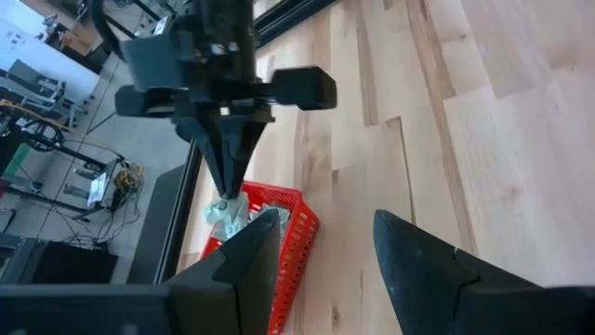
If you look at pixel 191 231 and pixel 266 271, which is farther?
pixel 191 231

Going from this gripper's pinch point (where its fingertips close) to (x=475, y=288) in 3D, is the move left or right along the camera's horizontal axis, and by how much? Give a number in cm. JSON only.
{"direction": "right", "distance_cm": 2.3}

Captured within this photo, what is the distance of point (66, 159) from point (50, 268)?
6.369 ft

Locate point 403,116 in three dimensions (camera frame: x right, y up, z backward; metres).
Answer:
(0.112, 0.058, -0.323)

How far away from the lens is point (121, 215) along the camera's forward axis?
255.7 cm

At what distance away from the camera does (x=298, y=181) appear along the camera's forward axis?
37.7 cm

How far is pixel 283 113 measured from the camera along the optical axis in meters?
0.455

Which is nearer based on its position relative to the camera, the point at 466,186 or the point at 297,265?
the point at 466,186

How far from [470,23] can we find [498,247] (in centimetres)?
23.9

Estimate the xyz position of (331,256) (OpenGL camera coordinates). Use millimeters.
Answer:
(32, -87, -305)

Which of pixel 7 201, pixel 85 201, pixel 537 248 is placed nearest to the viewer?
pixel 537 248

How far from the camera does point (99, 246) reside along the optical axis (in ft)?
8.039

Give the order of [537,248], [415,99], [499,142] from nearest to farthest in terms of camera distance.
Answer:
[537,248], [499,142], [415,99]

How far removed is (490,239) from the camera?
0.229 m

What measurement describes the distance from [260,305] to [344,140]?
29.9cm

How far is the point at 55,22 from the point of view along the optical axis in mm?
3892

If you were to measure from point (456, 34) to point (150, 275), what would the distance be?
2131mm

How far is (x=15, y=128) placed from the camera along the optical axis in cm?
261.6

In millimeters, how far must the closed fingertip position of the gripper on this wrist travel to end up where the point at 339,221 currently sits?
213

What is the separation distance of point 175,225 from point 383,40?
1.338ft

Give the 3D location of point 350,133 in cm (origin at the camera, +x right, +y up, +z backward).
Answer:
(5.9, 4.4, -35.9)

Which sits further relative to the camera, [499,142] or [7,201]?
[7,201]

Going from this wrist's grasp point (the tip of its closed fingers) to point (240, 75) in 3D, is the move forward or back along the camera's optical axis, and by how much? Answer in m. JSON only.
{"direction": "forward", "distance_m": 0.121}

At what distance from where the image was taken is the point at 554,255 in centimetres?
20.3

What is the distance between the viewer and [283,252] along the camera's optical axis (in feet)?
0.906

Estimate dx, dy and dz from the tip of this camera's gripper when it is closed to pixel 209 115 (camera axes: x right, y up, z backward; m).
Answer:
(-0.084, 0.064, -0.136)

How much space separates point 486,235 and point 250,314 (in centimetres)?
22.6
